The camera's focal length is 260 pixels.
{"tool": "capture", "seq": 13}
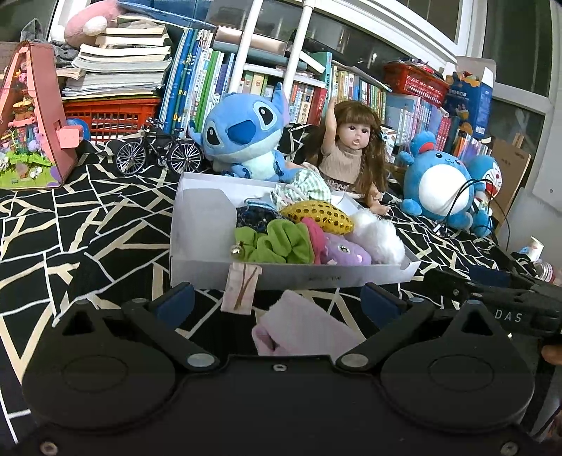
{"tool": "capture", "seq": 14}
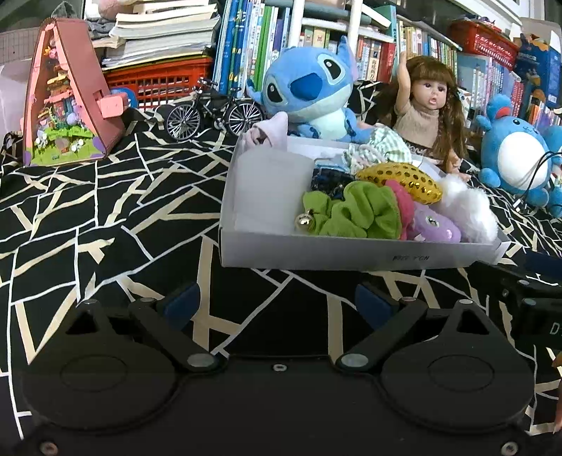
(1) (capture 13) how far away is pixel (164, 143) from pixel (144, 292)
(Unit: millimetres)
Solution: About 340mm, straight-line.
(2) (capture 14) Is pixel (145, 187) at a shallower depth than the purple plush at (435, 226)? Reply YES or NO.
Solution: NO
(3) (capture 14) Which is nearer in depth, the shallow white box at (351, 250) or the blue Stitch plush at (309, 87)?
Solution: the shallow white box
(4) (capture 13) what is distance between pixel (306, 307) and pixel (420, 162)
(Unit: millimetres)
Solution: My estimate is 586mm.
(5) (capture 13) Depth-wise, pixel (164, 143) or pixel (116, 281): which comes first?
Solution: Pretty sure it's pixel (116, 281).
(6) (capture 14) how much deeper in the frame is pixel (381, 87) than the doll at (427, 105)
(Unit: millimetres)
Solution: It's 58mm farther away.
